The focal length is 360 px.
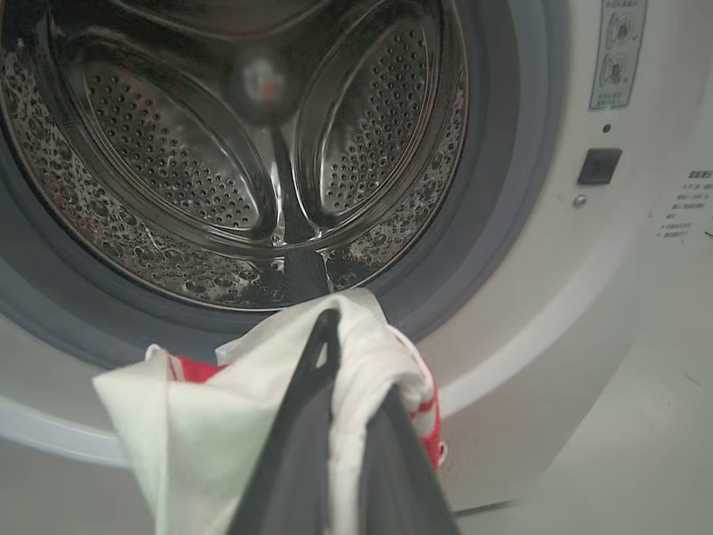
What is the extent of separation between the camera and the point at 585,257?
254mm

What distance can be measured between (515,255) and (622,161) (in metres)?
0.084

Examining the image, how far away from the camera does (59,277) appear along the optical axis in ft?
0.755

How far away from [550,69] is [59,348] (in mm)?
347

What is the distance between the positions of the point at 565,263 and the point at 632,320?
0.099m

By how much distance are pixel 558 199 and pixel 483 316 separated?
0.100 m

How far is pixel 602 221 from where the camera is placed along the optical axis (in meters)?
0.244

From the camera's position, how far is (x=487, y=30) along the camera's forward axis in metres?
0.196

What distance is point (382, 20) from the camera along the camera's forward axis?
44.3 cm

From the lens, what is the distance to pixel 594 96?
0.205 meters

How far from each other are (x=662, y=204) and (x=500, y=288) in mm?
113

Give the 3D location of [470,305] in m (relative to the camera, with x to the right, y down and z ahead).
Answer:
(0.088, 0.030, 0.279)

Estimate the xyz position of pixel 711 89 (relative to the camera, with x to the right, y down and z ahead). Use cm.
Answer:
(19.2, -9.7, 19.3)

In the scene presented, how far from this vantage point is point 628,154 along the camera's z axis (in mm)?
221

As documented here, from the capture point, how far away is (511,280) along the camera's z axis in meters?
0.273

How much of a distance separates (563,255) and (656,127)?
0.300 ft

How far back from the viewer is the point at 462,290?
0.891 ft

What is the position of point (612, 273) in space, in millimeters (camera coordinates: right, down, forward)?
(187, 4, 264)
